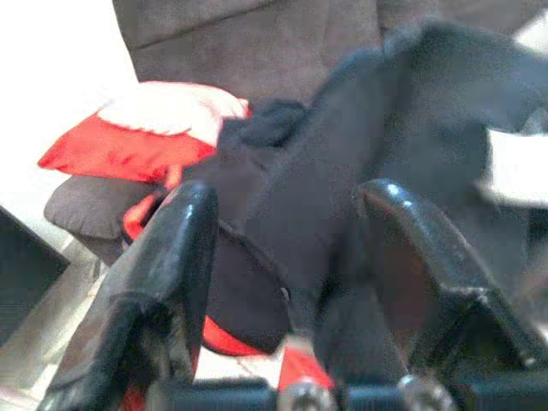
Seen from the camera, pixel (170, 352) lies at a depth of 64 millimetres.
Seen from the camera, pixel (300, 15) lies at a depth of 814 millimetres.
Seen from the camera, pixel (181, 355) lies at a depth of 65 millimetres.
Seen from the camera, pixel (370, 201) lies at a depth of 91 millimetres.
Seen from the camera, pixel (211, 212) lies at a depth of 87 millimetres.
